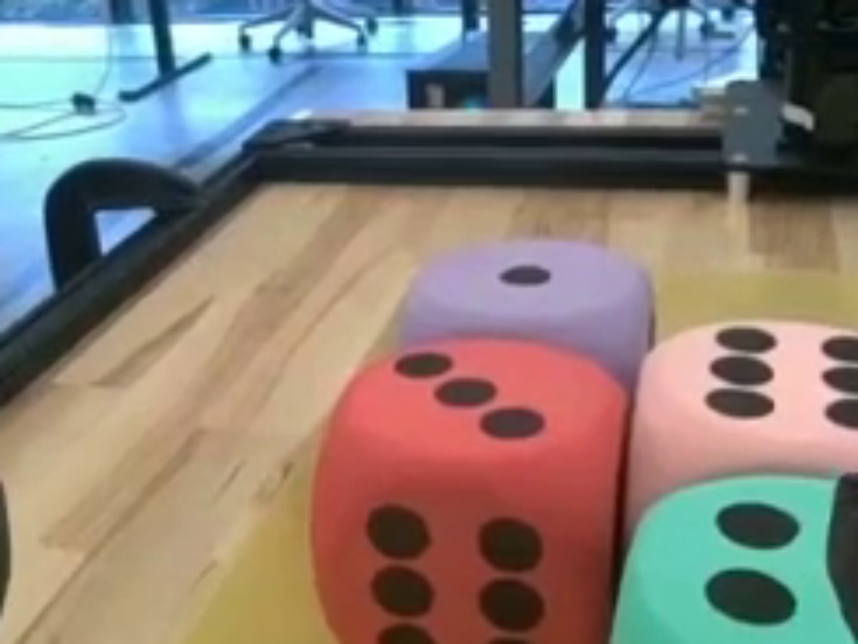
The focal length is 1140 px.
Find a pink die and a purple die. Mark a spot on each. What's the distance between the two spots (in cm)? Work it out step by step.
Pink die: pixel (772, 397), depth ≈ 29.6 cm
Purple die: pixel (530, 292), depth ≈ 37.3 cm
Gap in the image plane ≈ 5.8 cm
Depth gap = 37.3 - 29.6 = 7.7 cm
Total distance = sqrt(gap in the image plane^2 + depth gap^2) = sqrt(5.8^2 + 7.7^2) = 9.6 cm
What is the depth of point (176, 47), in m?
5.123
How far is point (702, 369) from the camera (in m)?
0.313
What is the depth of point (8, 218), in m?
3.496
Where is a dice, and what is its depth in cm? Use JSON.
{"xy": [471, 453], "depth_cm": 28.6}
